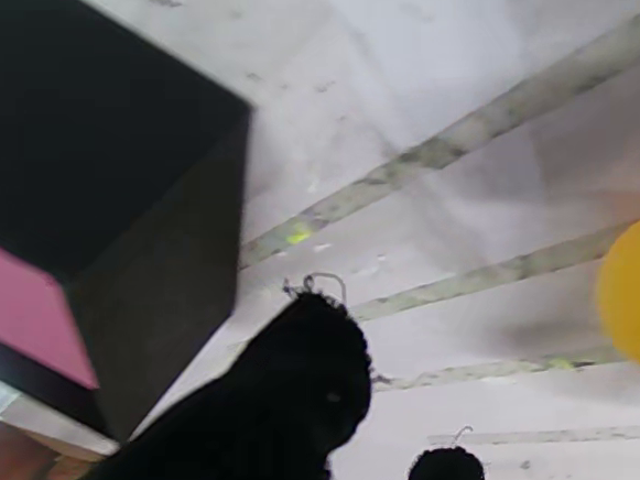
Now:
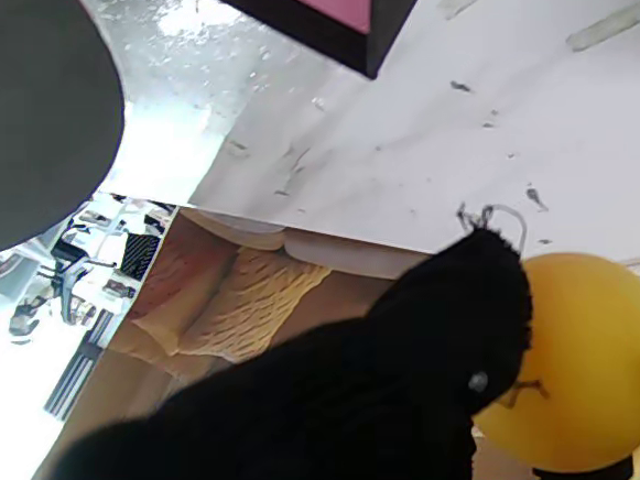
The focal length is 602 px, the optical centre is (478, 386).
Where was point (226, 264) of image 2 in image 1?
[38, 473]
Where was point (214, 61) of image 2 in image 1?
hidden
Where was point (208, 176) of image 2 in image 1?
[20, 407]
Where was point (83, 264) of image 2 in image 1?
out of view
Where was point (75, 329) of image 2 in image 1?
out of view
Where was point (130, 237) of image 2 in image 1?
out of view
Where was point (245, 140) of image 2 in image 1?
hidden
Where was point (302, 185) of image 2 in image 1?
hidden
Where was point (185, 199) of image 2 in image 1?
out of view
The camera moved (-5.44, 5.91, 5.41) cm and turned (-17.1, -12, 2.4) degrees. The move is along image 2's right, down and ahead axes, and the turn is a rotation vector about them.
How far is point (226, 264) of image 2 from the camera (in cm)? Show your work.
In image 1: (38, 473)
Lens distortion: small
Corrected for the turn = (38, 473) rotated by (17.1, 12, -2.4) degrees = (209, 306)
Shift in y = 306 − 264 = 42 px
Pixels from centre = 306 − 386 = -80 px
Depth = (focal length × move down − pixels from centre × move ahead) ÷ shift = (602 × 5.91 − (-80) × 5.41) ÷ 42 = (3557.82 − (-432.8)) ÷ 42 = 3990.62 ÷ 42 = 95.0 cm
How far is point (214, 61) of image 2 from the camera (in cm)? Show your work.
In image 1: hidden, so can't triangulate
Estimated depth ≈ 38.4 cm
